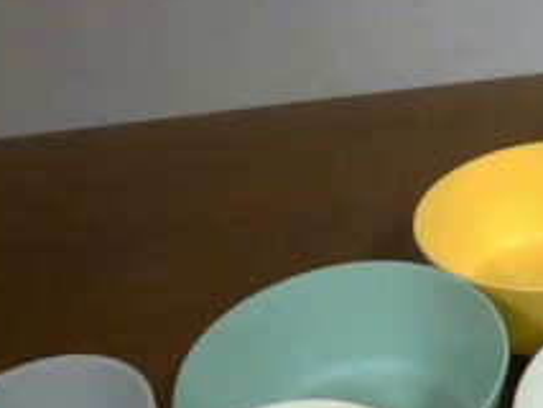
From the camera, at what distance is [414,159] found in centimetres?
51.0

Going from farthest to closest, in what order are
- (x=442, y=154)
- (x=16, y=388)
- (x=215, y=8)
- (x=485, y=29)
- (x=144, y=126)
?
(x=144, y=126)
(x=215, y=8)
(x=485, y=29)
(x=442, y=154)
(x=16, y=388)

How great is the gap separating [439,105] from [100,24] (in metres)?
0.254

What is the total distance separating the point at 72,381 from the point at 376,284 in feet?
0.412

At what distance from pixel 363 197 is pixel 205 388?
0.681ft

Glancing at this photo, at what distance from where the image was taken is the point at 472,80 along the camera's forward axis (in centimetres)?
59.3

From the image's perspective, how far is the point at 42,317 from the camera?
1.512 ft

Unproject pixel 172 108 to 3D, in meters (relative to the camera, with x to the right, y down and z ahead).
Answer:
(-0.072, -0.071, 0.662)

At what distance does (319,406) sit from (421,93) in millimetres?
417

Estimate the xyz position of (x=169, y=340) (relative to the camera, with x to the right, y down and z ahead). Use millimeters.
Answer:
(-48, 66, 411)

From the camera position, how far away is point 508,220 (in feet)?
1.285

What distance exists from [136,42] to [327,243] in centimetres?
26.7

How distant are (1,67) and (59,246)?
213mm

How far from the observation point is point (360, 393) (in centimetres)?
33.6

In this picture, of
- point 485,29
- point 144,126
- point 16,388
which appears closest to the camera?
point 16,388

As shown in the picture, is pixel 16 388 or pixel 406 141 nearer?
pixel 16 388

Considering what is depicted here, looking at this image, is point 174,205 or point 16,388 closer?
point 16,388

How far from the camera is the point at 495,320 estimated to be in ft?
0.928

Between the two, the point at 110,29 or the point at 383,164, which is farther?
the point at 110,29

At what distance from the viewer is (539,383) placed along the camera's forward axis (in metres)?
0.257

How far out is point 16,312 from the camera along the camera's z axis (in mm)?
470

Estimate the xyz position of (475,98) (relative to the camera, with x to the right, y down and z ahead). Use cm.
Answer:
(14.2, -7.3, 56.8)

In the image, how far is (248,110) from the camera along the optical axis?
25.40 inches
